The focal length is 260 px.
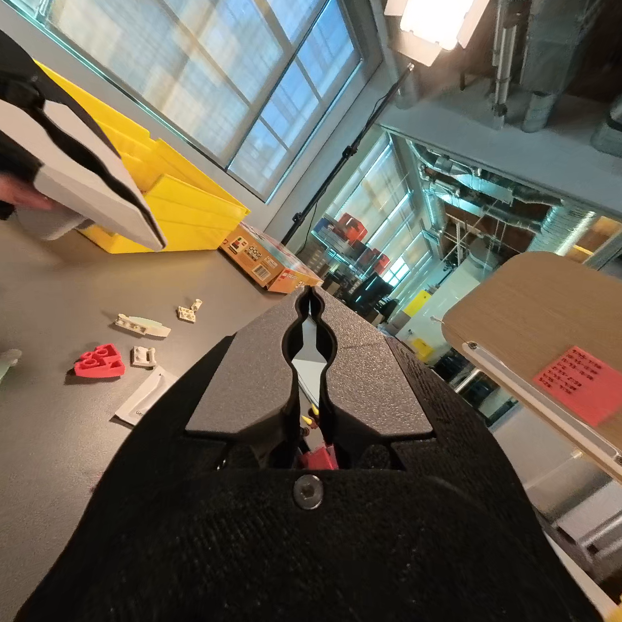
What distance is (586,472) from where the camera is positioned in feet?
9.310

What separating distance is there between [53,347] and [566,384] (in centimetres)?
54.7

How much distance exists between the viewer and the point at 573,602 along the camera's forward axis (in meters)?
0.041

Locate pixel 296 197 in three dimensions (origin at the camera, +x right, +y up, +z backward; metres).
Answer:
(-0.196, 1.576, -3.633)

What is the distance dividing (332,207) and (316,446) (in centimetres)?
458.0

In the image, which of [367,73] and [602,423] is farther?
[367,73]

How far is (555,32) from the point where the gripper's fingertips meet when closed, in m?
2.819

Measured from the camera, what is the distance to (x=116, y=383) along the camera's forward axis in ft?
0.531

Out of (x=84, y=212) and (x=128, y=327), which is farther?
(x=128, y=327)

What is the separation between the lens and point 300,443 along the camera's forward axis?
213mm

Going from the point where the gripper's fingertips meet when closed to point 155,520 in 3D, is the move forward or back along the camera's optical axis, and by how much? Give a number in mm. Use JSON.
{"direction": "back", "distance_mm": 107}

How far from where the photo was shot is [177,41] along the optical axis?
212.4 cm

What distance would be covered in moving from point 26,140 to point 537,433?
14.253ft

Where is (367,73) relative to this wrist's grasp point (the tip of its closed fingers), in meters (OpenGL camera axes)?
(0.702, 2.956, -3.103)

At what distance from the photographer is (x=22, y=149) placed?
0.126 meters

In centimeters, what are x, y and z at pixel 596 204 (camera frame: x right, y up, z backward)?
(233.8, 87.2, -213.9)

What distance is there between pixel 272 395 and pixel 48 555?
0.350ft

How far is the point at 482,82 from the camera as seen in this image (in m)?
2.726

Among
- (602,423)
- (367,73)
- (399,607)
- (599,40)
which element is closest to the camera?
(399,607)

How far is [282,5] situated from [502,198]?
3204 millimetres

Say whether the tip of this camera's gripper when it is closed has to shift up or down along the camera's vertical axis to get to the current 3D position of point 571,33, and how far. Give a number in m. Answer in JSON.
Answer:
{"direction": "up", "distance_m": 1.715}

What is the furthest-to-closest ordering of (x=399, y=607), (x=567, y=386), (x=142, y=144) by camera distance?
(x=142, y=144) → (x=567, y=386) → (x=399, y=607)

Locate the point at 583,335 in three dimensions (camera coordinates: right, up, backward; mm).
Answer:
(391, -35, -375)

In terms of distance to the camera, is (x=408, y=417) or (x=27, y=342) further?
(x=27, y=342)

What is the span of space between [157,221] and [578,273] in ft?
1.998

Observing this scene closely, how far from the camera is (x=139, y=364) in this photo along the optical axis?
0.598 ft

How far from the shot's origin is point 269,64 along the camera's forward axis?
8.645 ft
